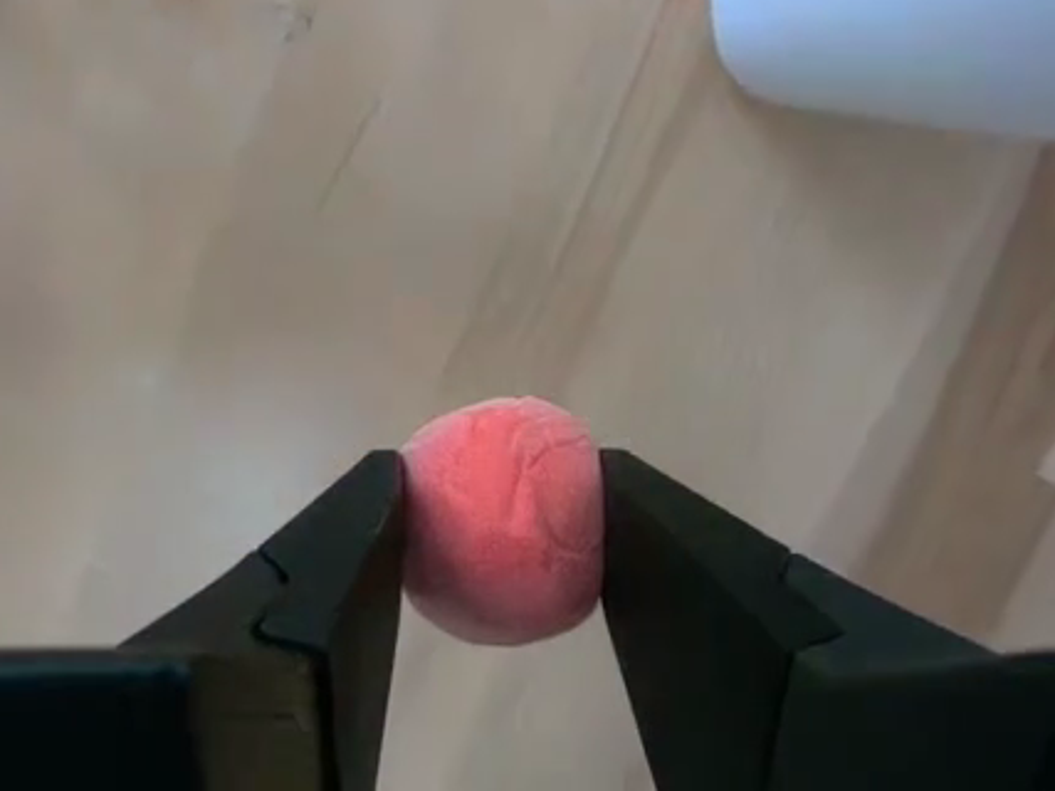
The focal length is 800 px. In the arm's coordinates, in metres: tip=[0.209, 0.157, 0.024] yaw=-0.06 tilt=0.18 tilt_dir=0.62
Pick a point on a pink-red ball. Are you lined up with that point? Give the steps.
Pink-red ball: pixel (500, 510)
Where the gripper would land: (512, 493)
Error right in the picture ≈ -0.004 m
Error up in the picture ≈ 0.004 m
Picture right, in the arm's axes = (cos(yaw), sin(yaw)) = (cos(-0.06), sin(-0.06)) = (0.998, -0.060)
Picture up, in the arm's axes = (-sin(yaw), cos(yaw)) = (0.060, 0.998)
Move = error right · picture right + error up · picture up = -0.004 · (0.998, -0.060) + 0.004 · (0.060, 0.998) = (-0.004, 0.004) m
Goal = tip + move = (0.209, 0.157) + (-0.004, 0.004) = (0.205, 0.161) m
Length of the move = √((-0.004)² + 0.004²) = 0.006 m
Lined up (within 0.02 m)? 0.006 < 0.02, so yes
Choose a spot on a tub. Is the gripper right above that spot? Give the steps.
Tub: pixel (952, 13)
Where the gripper would land: (512, 493)
Error right in the picture ≈ 0.037 m
Error up in the picture ≈ 0.057 m
Picture right, in the arm's axes = (cos(yaw), sin(yaw)) = (cos(-0.06), sin(-0.06)) = (0.998, -0.060)
Picture up, in the arm's axes = (-sin(yaw), cos(yaw)) = (0.060, 0.998)
Move = error right · picture right + error up · picture up = 0.037 · (0.998, -0.060) + 0.057 · (0.060, 0.998) = (0.040, 0.055) m
Goal = tip + move = (0.209, 0.157) + (0.040, 0.055) = (0.249, 0.212) m
Length of the move = √(0.040² + 0.055²) = 0.068 m
Lined up (within 0.02 m)? 0.068 ≥ 0.02, so no
